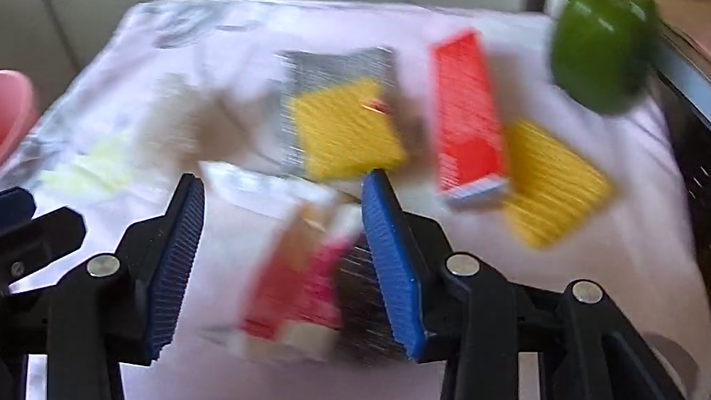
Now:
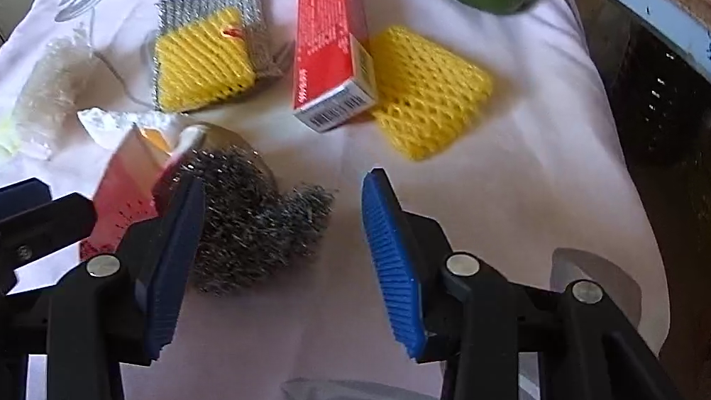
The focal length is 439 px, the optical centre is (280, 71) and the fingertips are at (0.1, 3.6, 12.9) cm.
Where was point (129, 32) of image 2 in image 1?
[247, 78]
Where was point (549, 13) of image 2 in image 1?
[646, 119]
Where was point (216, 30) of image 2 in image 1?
[359, 100]
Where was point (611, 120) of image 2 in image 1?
[689, 226]
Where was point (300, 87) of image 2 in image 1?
[443, 171]
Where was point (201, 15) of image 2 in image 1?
[336, 78]
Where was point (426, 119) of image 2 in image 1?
[548, 213]
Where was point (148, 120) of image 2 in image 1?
[299, 189]
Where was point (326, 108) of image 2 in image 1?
[474, 199]
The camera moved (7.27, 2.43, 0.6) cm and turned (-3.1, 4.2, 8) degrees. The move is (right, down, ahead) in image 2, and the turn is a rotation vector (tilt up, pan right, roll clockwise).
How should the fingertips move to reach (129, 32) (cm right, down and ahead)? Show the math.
Match in image 1: (247, 78)
Lens distortion: too large to triangulate
Depth ≈ 35.6 cm
Right of the camera ≈ -12.9 cm
Down from the camera ≈ -3.2 cm
Offset = (right, down, depth) - fingertips = (-12.9, -3.2, 35.6) - (0.1, 3.6, 12.9) = (-13.0, -6.8, 22.7) cm
If I closed now, would that point be between the fingertips? no
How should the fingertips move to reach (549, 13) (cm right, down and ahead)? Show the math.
Match in image 1: (646, 119)
Lens distortion: too large to triangulate
Depth ≈ 25.0 cm
Right of the camera ≈ 17.8 cm
Down from the camera ≈ -3.9 cm
Offset = (right, down, depth) - fingertips = (17.8, -3.9, 25.0) - (0.1, 3.6, 12.9) = (17.7, -7.5, 12.1) cm
If I closed now, would that point be between the fingertips? no
